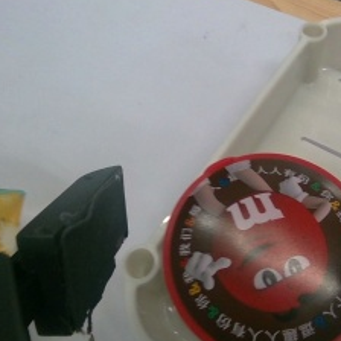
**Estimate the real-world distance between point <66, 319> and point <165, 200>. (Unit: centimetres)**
13.0 cm or so.

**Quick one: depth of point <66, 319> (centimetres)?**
About 7.1 cm from the camera.

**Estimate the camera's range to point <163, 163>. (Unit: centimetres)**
It's about 21.0 cm away.

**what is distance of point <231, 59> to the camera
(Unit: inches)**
Close to 9.4 in.

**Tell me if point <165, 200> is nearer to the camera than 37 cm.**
yes

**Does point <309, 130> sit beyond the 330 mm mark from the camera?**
no

